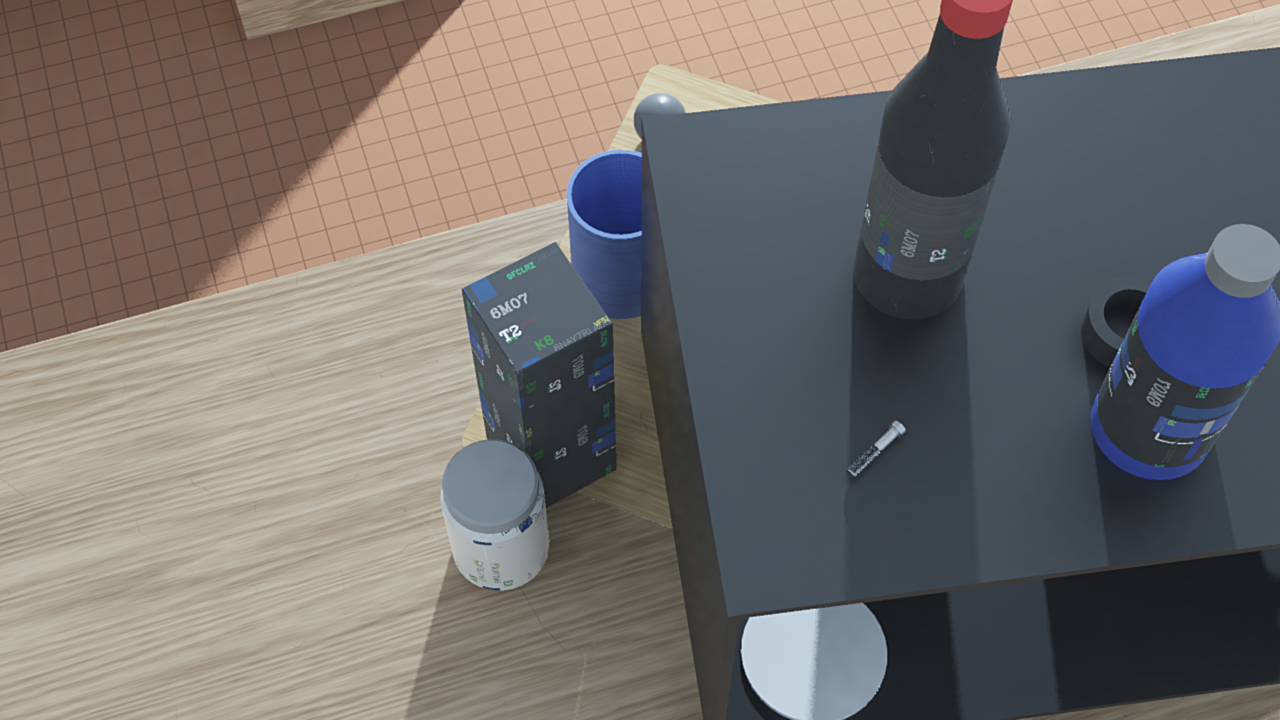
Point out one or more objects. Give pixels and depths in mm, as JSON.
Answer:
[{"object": "bottle", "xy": [935, 166], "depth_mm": 818}, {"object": "bolt", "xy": [877, 448], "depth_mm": 892}]

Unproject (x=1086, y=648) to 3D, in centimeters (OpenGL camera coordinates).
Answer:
(28.0, -18.1, -110.0)

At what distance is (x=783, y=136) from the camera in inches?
39.26

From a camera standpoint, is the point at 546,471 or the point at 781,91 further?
the point at 781,91

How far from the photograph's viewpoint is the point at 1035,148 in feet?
3.258

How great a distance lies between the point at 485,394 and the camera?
43.43 inches

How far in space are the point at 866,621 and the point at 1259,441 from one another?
0.295 m

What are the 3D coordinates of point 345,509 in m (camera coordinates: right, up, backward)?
(-0.194, -0.098, -1.154)

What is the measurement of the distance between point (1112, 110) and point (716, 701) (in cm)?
40.6

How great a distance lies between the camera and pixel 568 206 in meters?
1.149

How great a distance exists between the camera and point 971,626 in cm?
110.7

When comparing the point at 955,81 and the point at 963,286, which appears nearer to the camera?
the point at 955,81

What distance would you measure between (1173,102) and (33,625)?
0.769 m

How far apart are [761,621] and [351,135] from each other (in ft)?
4.039

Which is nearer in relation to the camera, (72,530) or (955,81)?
(955,81)

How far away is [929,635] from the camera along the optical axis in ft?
3.623

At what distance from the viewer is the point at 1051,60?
2226 mm

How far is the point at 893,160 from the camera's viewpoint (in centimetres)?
83.5
